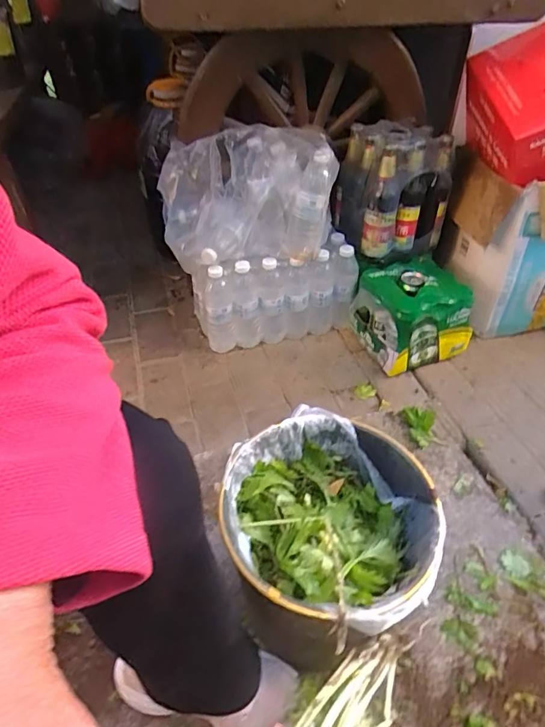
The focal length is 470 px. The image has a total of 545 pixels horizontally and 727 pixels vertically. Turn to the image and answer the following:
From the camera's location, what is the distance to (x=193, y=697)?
492 mm

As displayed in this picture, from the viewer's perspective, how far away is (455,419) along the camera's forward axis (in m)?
0.949

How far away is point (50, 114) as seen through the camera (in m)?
1.589

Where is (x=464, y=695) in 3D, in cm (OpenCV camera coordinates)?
(24.9, 43.1, 60.6)

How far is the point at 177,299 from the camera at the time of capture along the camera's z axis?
49.89 inches

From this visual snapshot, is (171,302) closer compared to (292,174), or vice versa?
(292,174)

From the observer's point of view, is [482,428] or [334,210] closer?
[482,428]

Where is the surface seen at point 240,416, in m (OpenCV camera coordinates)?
(-0.067, 0.113, 0.990)

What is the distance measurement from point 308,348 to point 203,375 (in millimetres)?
262

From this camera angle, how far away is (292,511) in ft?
1.823

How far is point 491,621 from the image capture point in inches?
26.35

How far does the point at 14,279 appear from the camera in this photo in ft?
0.862

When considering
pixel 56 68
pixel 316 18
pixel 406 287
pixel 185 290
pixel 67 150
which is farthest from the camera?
pixel 56 68

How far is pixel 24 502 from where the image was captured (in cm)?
20.7

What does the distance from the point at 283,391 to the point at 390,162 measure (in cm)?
51.8

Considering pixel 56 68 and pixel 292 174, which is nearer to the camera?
pixel 292 174

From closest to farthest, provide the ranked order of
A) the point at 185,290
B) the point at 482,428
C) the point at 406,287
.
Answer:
the point at 482,428 → the point at 406,287 → the point at 185,290

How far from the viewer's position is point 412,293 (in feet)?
3.329

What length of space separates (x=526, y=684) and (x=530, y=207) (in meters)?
0.809

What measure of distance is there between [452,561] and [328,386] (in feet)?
1.418

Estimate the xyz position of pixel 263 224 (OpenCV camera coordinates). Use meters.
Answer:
(-0.020, -0.303, 1.016)

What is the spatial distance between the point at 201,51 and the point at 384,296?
3.080 ft

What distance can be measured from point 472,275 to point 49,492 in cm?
110.2
